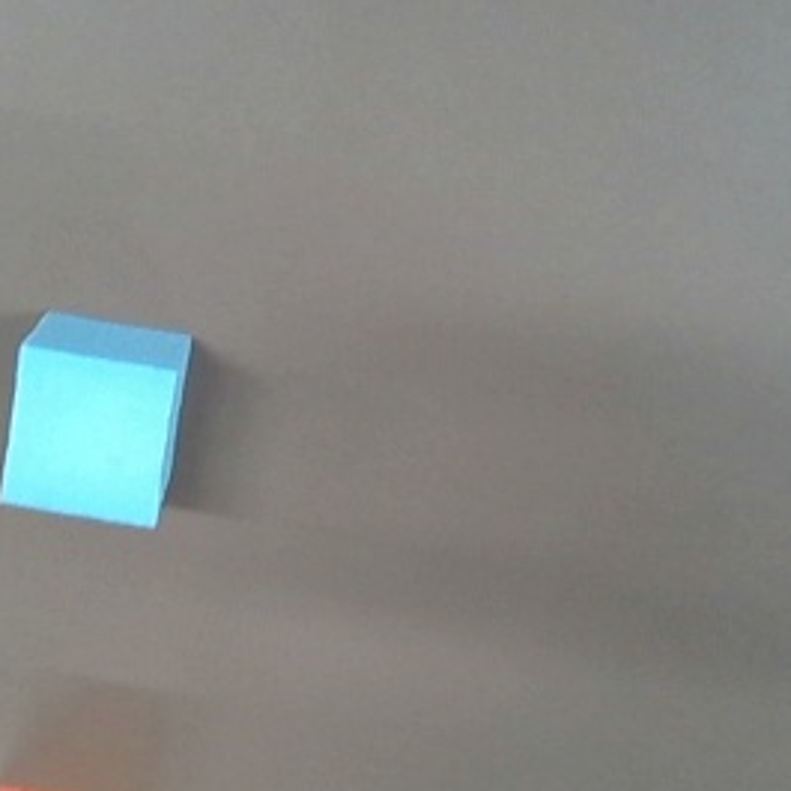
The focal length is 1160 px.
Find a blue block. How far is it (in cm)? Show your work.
Position in the image: (99, 383)
Edges: (13, 405), (175, 432)
Size in the image = √((175 - 13)² + (432 - 405)²) = 164 px
Real size ≈ 5.9 cm
Depth = focal length · real size / size in the image = 1160 · 5.9 / 164 = 41.7 cm
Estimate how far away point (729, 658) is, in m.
0.53
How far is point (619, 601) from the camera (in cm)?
52.0
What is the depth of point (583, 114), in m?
0.45
